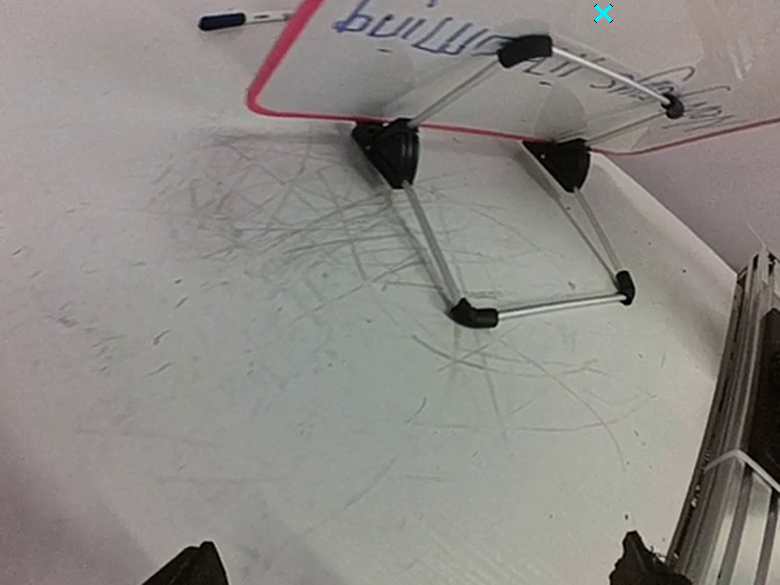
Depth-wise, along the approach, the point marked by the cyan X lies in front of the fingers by 16.8 centimetres.
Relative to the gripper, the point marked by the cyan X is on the right.
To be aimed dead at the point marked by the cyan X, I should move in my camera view up.
